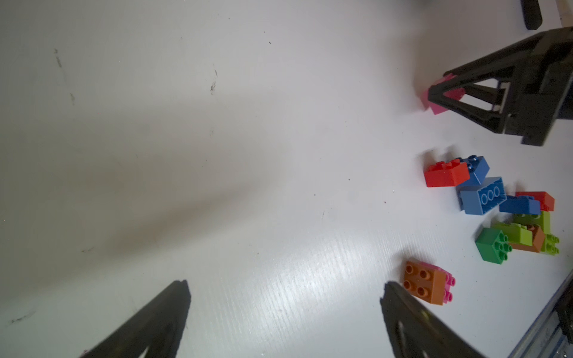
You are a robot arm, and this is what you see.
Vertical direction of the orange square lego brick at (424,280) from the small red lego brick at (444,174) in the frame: down
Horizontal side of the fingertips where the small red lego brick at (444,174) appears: right
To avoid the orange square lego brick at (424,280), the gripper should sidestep left.
